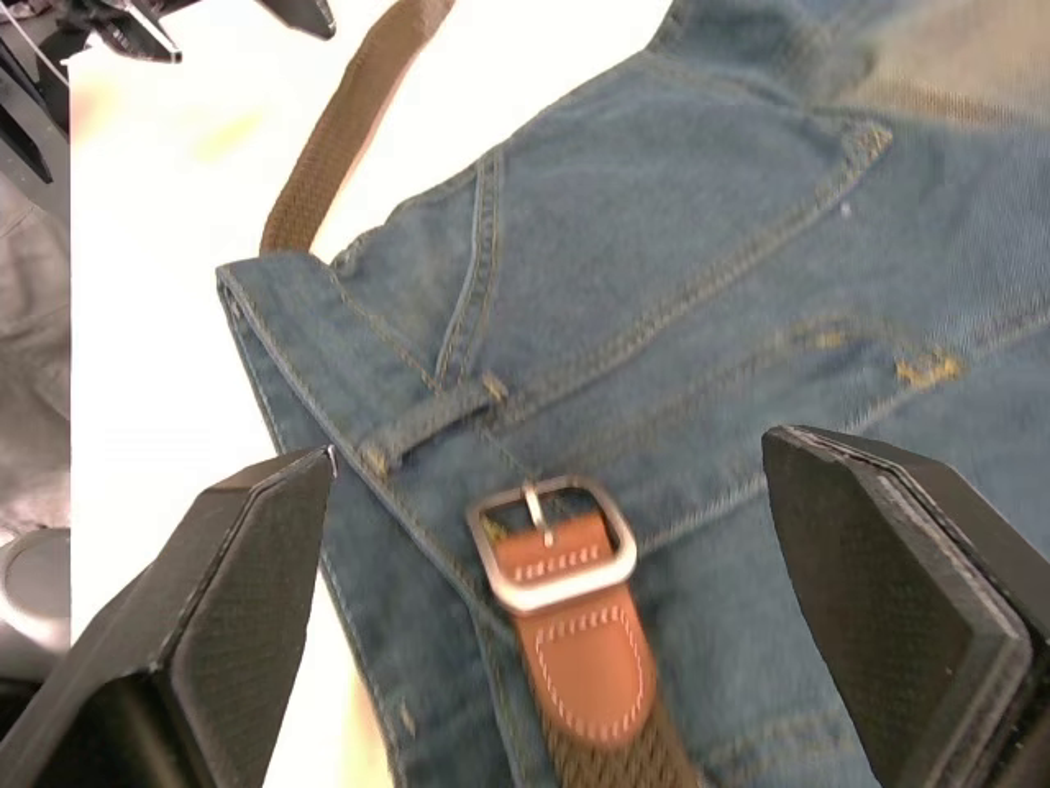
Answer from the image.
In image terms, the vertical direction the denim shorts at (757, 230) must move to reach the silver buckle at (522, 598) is down.
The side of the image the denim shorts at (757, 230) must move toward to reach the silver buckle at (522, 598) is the left.
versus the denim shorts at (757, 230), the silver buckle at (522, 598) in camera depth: closer
